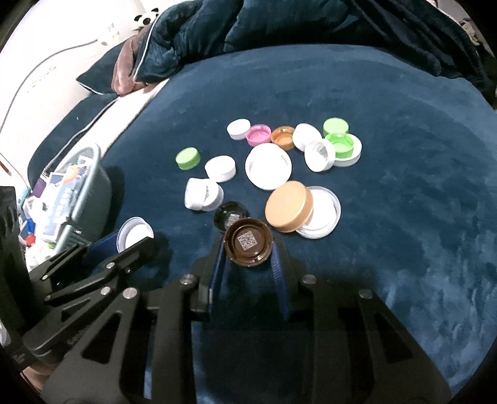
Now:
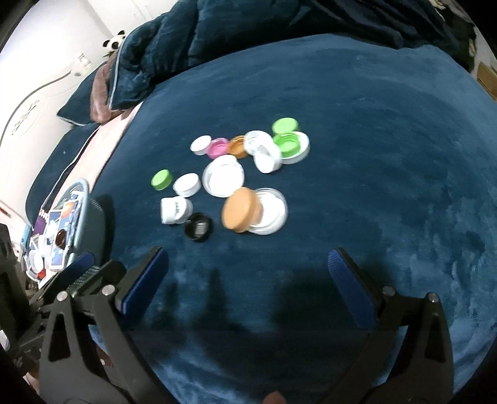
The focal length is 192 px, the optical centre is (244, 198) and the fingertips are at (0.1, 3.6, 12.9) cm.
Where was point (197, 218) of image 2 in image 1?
[230, 208]
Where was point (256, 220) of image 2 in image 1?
[307, 220]
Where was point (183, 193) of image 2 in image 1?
[217, 176]
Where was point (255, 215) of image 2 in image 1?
[308, 215]
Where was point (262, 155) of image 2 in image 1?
[314, 152]
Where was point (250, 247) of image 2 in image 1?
[293, 250]
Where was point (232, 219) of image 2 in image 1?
[281, 216]
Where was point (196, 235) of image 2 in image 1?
[226, 227]
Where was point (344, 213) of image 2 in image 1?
[392, 227]
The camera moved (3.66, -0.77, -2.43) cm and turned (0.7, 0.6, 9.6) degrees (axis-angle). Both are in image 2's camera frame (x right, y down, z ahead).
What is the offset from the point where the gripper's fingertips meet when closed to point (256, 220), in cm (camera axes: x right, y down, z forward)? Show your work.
Match in image 1: (307, 220)
Lens distortion: small
Without the rotation = (307, 220) rotated by (-0.7, -0.6, -9.6) degrees = (308, 212)
Shift in x = 308 - 256 = 52 px
Pixels from centre = 308 - 244 = 64 px
Depth = (focal length * move right - pixels from centre * move ahead) / shift = (192 * 3.66 - 64 * (-2.43)) / 52 = (702.72 - (-155.52)) / 52 = 858.24 / 52 = 16.5 cm
Right of the camera = (x - centre x) * depth / focal length = (256 - 244) * 16.5 / 192 = 1.0 cm
Down from the camera = (y - centre y) * depth / focal length = (220 - 198) * 16.5 / 192 = 1.9 cm
Offset = (right, down, depth) - fingertips = (1.0, 1.9, 16.5) - (0.1, 3.6, 12.9) = (0.9, -1.7, 3.6) cm
Would closing now pinch that exact spot? no
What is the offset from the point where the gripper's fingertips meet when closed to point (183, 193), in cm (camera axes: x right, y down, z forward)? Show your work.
Match in image 1: (217, 176)
Lens distortion: too large to triangulate
Depth by eye ~ 21.6 cm
Right of the camera ~ -7.2 cm
Down from the camera ~ -0.6 cm
Offset = (right, down, depth) - fingertips = (-7.2, -0.6, 21.6) - (0.1, 3.6, 12.9) = (-7.3, -4.2, 8.7) cm
Would closing now pinch that exact spot? no
